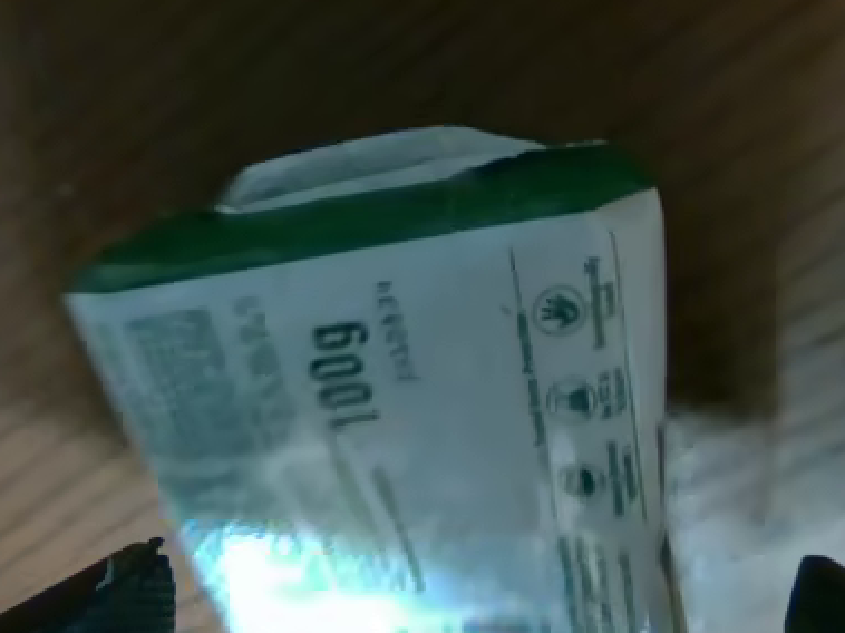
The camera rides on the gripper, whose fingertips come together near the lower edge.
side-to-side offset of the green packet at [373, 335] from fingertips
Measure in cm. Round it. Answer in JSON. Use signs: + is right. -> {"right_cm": -1}
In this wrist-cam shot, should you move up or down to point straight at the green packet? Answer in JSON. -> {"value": "up"}
